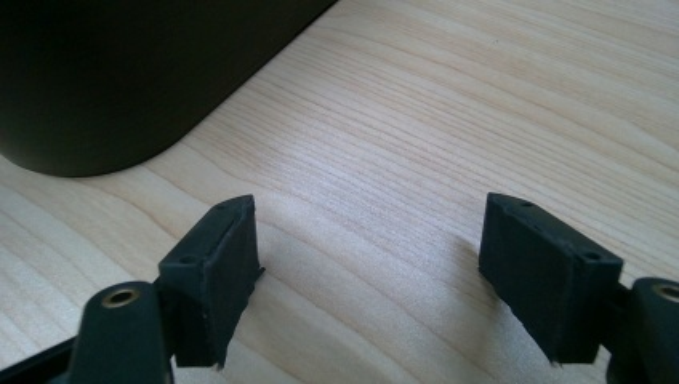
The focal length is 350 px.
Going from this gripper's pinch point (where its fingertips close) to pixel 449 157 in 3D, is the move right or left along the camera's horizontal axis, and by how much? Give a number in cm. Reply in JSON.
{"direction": "right", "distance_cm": 3.1}

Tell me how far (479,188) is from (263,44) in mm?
101

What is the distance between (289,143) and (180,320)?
0.261 ft

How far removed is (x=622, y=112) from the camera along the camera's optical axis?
0.136m

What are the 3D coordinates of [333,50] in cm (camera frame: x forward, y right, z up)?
(15.5, -0.2, 6.3)

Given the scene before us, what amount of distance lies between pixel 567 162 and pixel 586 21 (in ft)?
0.295

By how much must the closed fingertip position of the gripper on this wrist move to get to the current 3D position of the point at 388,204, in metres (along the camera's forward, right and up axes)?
(0.003, 0.008, 0.002)

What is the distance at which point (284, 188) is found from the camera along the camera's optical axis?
0.391 feet

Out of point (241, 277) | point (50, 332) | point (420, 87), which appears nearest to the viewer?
point (241, 277)

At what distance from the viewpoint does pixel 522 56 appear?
0.500 ft

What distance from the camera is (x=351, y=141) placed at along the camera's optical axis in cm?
12.9

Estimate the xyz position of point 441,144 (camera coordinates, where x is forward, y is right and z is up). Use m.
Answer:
(0.128, 0.038, 0.017)

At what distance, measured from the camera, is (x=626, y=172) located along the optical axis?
12.2 centimetres

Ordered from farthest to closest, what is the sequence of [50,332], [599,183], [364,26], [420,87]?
[364,26]
[420,87]
[599,183]
[50,332]

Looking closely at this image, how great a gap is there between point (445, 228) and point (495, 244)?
0.092 feet

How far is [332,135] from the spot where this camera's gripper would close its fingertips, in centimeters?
3.5

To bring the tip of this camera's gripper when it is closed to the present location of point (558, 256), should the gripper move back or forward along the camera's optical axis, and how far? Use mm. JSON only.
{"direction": "back", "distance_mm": 49}

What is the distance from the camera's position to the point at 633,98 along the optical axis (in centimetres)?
14.0

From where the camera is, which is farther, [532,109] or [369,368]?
[532,109]

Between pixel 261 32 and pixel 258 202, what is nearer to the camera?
pixel 258 202

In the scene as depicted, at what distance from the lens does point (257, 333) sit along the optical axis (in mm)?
96

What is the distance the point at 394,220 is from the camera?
113 millimetres

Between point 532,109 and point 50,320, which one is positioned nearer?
point 50,320

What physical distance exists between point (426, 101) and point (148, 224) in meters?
0.111

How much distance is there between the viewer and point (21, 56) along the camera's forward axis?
82 millimetres

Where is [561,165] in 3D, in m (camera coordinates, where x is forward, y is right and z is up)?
(0.123, 0.079, 0.009)

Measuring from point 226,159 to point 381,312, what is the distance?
2.94 inches
